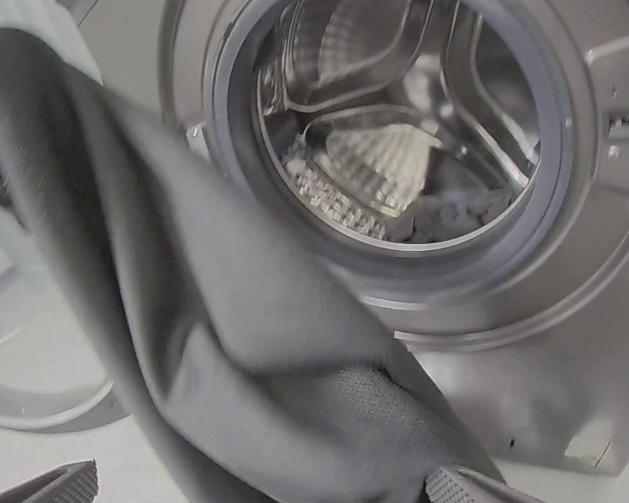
I need the actual distance from pixel [457, 281] to pixel [285, 90], not the on-screen one. In cm, please. Round it. -> 48
Distance of pixel [285, 90] from the lens? In cm, please. Round it. -> 63
Is pixel [407, 284] less than 50 centimeters away from where the picture was taken? True or false? -> true
Quick sanity check: pixel [151, 21] more than 12 centimeters out from the camera? True or false? -> true
